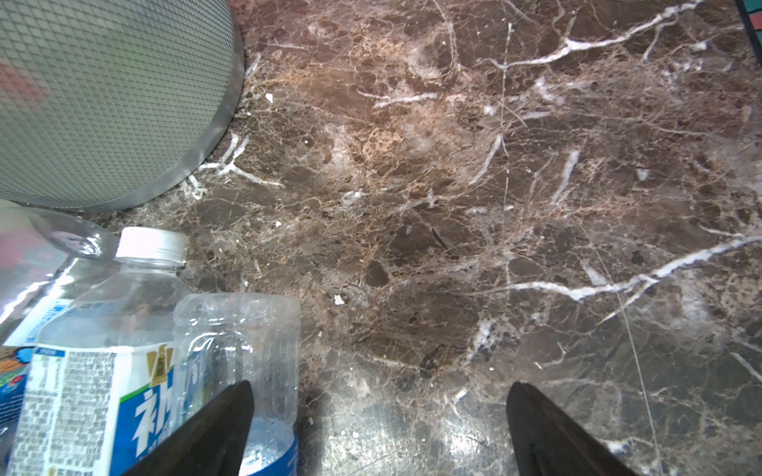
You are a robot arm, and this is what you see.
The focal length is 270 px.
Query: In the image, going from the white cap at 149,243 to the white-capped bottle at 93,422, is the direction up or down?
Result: down
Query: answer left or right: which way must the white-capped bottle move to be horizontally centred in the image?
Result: right
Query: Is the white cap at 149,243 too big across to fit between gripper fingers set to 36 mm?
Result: no
